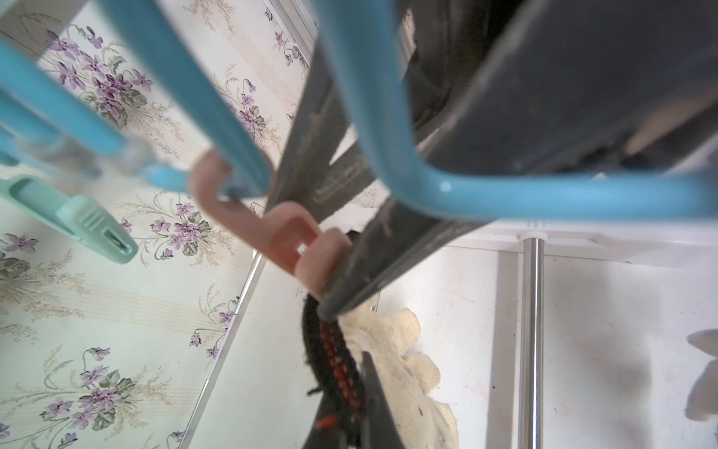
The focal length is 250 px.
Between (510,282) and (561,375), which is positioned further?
(510,282)

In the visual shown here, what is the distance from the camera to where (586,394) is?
0.691 feet

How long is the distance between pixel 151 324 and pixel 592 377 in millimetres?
534

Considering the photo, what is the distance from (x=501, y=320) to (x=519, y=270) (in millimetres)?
54

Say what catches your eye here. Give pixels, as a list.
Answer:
- blue hanger (505,202)
- beige glove (392,349)
- pink peg (303,249)

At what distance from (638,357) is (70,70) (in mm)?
635

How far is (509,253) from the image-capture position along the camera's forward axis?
28.1cm

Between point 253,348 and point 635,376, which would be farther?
point 253,348

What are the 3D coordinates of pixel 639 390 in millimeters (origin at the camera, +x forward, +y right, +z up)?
(199, 225, -125)

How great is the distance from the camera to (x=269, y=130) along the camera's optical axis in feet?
1.702

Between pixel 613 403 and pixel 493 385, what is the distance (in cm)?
8.5

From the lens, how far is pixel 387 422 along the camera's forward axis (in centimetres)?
6.3

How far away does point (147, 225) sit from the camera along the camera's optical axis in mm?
371

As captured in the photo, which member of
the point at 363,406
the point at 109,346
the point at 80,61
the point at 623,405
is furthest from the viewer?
the point at 109,346

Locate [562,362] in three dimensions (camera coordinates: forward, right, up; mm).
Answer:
(225, 186, -119)

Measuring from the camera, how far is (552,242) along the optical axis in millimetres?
242

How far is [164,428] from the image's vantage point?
0.393 meters

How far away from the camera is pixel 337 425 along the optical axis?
62mm
